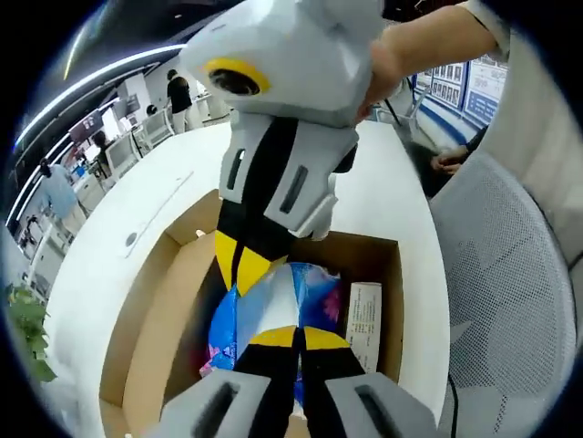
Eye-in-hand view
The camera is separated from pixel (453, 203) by 25.0 centimetres.
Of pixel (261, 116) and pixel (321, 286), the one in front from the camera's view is pixel (261, 116).
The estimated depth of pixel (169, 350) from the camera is 10.5 centimetres.
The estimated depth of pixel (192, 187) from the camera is 39.6 centimetres.
